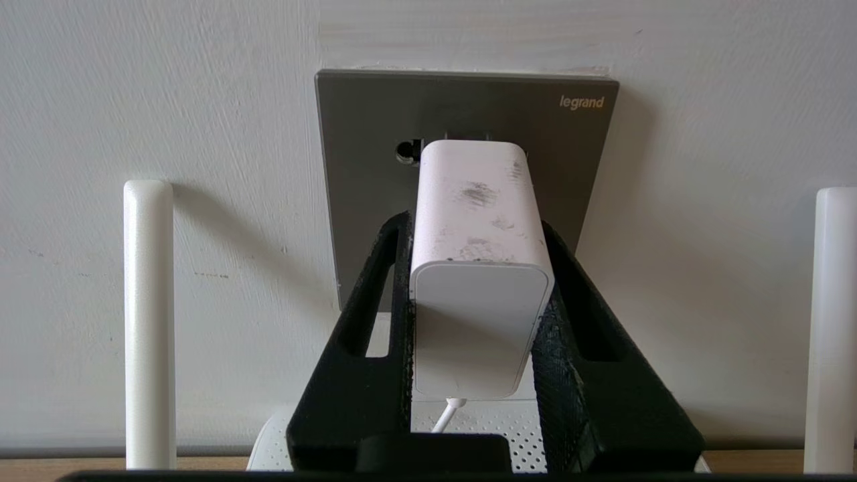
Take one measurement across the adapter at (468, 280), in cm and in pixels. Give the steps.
Physical size ≈ 3.1 cm
Endpoints: (410, 280), (554, 280)
Apparent size = 554 - 410 = 144 px
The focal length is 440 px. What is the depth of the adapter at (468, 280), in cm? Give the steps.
Depth = focal length × physical size / apparent size = 440 × 3.1 / 144 = 9.5 cm
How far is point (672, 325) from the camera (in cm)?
19.1
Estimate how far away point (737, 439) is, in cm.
24.3
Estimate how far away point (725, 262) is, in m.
0.174
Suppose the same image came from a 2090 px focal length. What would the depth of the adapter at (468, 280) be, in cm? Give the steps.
Depth = focal length × physical size / apparent size = 2090 × 3.1 / 144 = 45.0 cm
